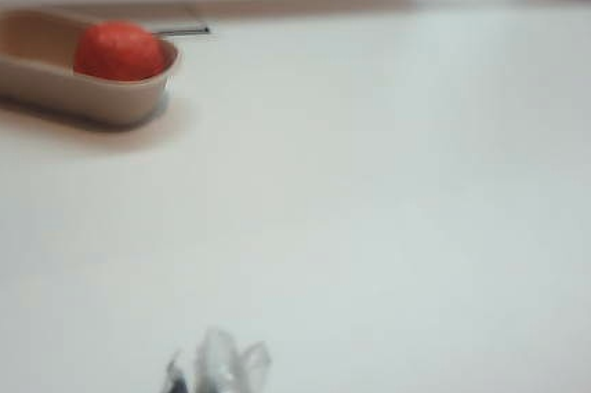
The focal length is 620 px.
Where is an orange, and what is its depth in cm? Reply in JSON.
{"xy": [119, 51], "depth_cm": 49.6}
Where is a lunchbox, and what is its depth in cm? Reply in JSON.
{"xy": [6, 59], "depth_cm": 49.1}
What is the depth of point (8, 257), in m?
0.37
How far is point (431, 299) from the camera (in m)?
0.39
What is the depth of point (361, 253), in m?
0.42
